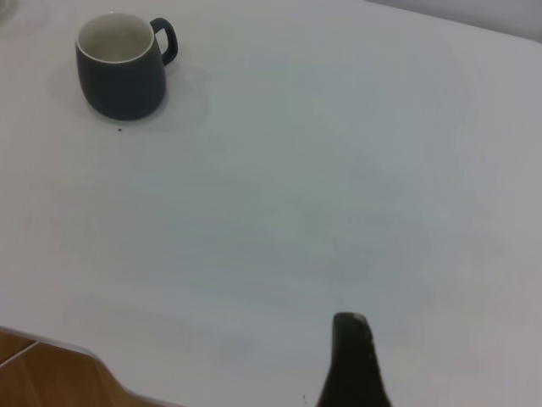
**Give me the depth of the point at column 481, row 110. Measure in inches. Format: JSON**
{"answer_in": 25.2}

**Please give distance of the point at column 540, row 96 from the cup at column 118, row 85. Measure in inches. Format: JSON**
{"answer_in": 20.3}

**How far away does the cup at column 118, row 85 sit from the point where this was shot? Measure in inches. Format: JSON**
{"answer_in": 21.6}

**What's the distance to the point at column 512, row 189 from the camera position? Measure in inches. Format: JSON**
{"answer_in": 22.8}

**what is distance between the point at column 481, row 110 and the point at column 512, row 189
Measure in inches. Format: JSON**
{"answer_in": 4.6}

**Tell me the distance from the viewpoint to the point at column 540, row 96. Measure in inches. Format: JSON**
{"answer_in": 25.9}

